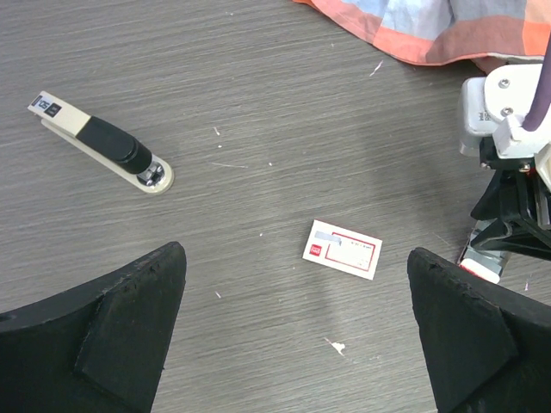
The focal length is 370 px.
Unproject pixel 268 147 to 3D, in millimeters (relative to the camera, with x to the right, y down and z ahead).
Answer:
(-7, -61, 385)

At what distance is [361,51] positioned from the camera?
0.405m

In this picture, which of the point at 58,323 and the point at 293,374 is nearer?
the point at 58,323

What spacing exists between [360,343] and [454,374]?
0.251 meters

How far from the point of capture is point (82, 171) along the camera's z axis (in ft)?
1.278

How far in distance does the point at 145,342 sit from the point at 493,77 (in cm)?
21.2

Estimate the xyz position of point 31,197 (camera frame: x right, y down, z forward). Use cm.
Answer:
(-24.4, -0.9, 38.6)

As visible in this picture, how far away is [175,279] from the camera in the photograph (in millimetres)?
138

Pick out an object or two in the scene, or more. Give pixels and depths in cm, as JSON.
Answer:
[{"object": "small flat white-and-red packet", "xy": [343, 249], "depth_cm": 34.4}]

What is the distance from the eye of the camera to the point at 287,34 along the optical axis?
0.413 m

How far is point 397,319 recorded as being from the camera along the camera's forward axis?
339 mm

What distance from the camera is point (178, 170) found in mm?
384

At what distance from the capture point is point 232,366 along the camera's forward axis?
13.33 inches

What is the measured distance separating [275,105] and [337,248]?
0.541ft

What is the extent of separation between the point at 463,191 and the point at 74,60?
0.438m

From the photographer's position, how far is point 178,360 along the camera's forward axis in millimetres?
343

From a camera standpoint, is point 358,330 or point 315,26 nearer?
point 358,330

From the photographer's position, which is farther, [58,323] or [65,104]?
[65,104]
